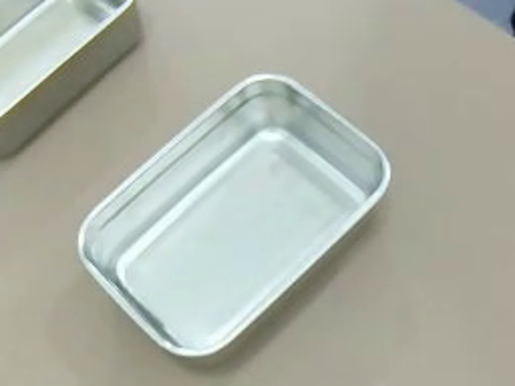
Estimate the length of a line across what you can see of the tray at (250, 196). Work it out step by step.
True size ≈ 19.1 cm
Opposite edges: (127, 310), (335, 114)
Size in pixels = √((335 − 127)² + (310 − 114)²) = 286 px
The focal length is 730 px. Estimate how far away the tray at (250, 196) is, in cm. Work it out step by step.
Distance from the camera = focal length × true size ÷ size in pixels = 730 × 19.1 ÷ 286 = 48.8 cm
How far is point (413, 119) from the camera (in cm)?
52.4
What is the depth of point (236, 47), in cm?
56.3
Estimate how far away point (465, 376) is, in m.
0.45
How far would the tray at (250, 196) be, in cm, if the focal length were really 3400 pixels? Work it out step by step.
Distance from the camera = focal length × true size ÷ size in pixels = 3400 × 19.1 ÷ 286 = 227.1 cm
